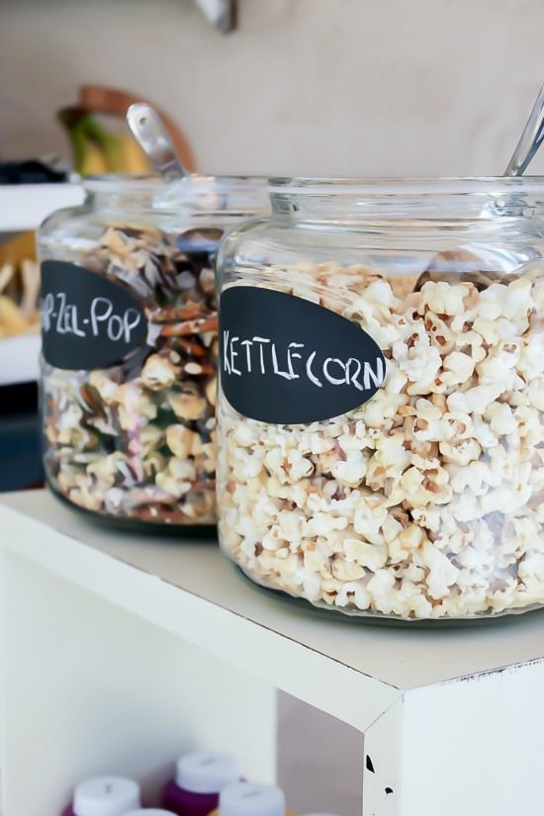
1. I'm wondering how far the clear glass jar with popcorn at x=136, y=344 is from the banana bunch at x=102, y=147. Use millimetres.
~719 mm
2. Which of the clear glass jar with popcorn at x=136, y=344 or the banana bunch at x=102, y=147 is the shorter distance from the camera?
the clear glass jar with popcorn
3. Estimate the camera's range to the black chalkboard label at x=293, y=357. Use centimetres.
~93.7 cm
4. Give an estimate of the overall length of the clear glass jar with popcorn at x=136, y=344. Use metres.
~0.217 m
